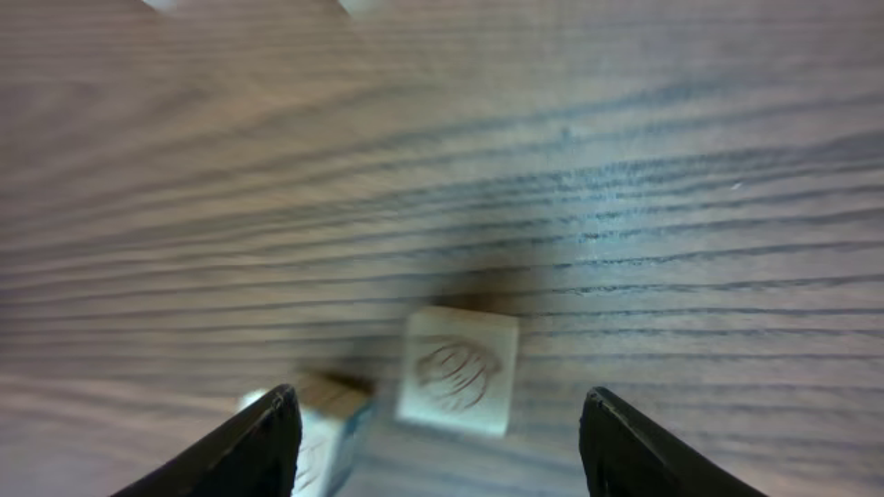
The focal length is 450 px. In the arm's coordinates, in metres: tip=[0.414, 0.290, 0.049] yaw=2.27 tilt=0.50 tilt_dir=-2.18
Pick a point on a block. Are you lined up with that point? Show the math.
Block: pixel (462, 343)
Going straight down, the gripper lands at: (462, 359)
Error right in the picture ≈ 0.000 m
Error up in the picture ≈ 0.006 m
Picture right, in the arm's axes = (cos(yaw), sin(yaw)) = (cos(2.27), sin(2.27)) = (-0.644, 0.765)
Picture up, in the arm's axes = (-sin(yaw), cos(yaw)) = (-0.765, -0.644)
Move = error right × picture right + error up × picture up = 0.000 × (-0.644, 0.765) + 0.006 × (-0.765, -0.644) = (-0.005, -0.004) m
Goal = tip + move = (0.414, 0.290) + (-0.005, -0.004) = (0.409, 0.286) m
Distance to move = √((-0.005)² + (-0.004)²) = 0.006 m
Lined up (within 0.02 m)? 0.006 < 0.02, so yes
